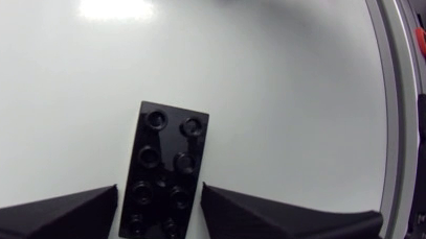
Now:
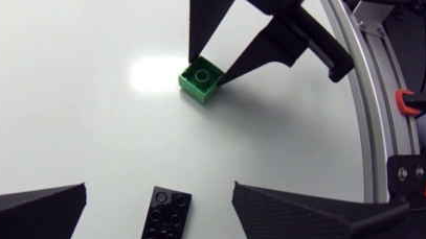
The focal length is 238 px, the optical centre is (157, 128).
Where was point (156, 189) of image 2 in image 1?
[145, 106]
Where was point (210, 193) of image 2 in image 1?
[228, 116]
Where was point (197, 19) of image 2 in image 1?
out of view
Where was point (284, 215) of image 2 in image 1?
on the gripper
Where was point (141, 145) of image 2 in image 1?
[113, 40]
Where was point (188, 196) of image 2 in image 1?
[205, 118]
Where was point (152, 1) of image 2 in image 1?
out of view
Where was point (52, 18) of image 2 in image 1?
out of view
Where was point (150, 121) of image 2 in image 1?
[126, 5]
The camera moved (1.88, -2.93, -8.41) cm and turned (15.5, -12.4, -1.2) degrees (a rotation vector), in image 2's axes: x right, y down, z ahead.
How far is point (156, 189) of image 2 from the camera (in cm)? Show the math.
Same point in image 1: (145, 106)
Lens distortion: small
Without the rotation = (145, 106) rotated by (-15.5, 12.4, 1.2) degrees = (197, 172)
Parallax in x = 197 − 156 = 41 px
Pixels from centre = 197 − 157 = 40 px
Depth = (focal length × move right − pixels from centre × move ahead) ÷ parallax = (238 × 1.88 − 40 × (-8.41)) ÷ 41 = (447.44 − (-336.4)) ÷ 41 = 783.84 ÷ 41 = 19.1 cm
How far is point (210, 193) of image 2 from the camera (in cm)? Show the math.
Same point in image 1: (228, 116)
Lens distortion: small
Without the rotation = (228, 116) rotated by (-15.5, 12.4, 1.2) degrees = (292, 186)
Parallax in x = 292 − 210 = 82 px
Pixels from centre = 292 − 157 = 135 px
Depth = (focal length × move right − pixels from centre × move ahead) ÷ parallax = (238 × 1.88 − 135 × (-8.41)) ÷ 82 = (447.44 − (-1135.35)) ÷ 82 = 1582.79 ÷ 82 = 19.3 cm
